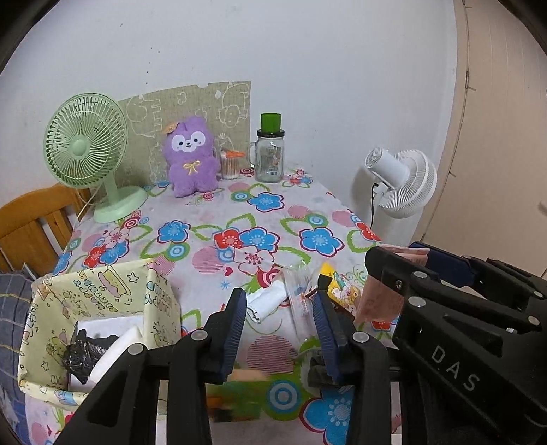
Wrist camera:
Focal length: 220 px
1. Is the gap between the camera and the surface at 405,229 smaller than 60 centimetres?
no
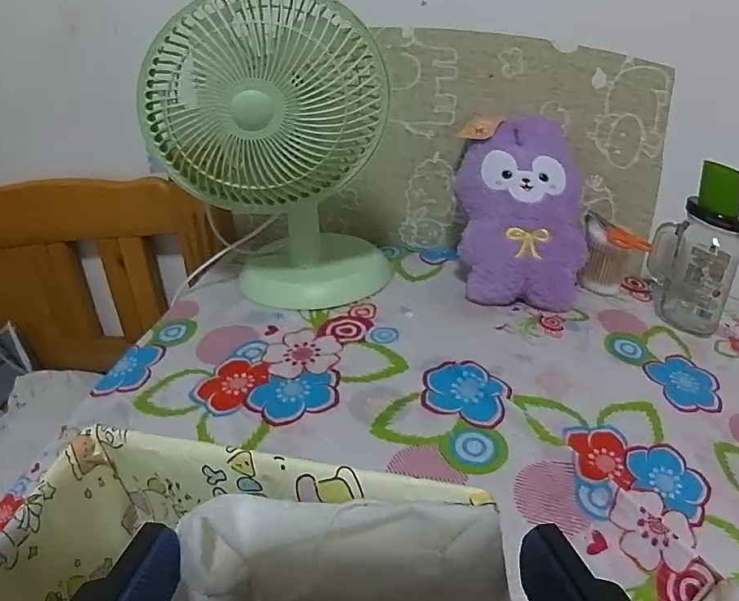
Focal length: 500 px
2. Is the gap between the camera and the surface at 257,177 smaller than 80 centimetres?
yes
